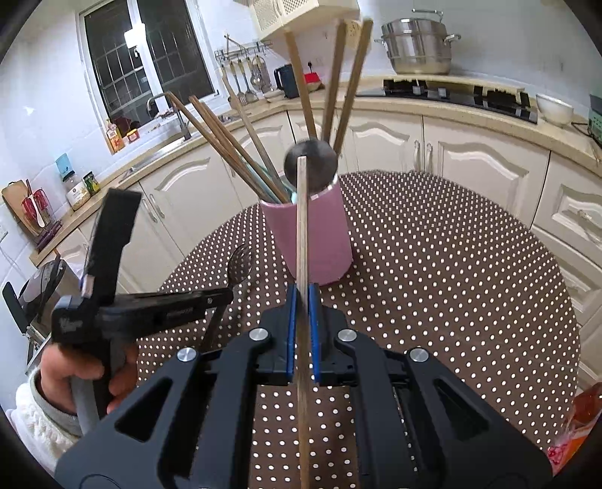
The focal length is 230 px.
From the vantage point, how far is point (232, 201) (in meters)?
1.209

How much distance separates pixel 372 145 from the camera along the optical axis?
813mm

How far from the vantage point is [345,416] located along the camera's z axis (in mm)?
138

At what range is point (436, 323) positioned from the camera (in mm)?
179

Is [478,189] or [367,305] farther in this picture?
[478,189]

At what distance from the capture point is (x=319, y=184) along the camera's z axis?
0.558ft

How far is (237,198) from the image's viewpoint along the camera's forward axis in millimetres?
1218

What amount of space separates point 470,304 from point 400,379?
7.12 inches

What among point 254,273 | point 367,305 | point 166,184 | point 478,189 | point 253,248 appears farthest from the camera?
point 166,184

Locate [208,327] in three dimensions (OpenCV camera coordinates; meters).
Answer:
(-0.110, 0.111, 0.239)

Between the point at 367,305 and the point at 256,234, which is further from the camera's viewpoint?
the point at 256,234

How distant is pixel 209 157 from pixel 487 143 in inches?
44.48

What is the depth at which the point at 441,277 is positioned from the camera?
215 mm

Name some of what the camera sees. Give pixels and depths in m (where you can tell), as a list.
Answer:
- pink holder (310, 241)
- dotted bench (452, 271): 0.215 m
- chopsticks (217, 145): 0.194 m

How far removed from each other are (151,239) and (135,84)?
46.25 inches

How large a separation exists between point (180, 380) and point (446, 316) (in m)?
0.220

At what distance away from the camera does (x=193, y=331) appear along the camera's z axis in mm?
238

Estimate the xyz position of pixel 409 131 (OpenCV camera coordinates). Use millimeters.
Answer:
(347, -324, 642)
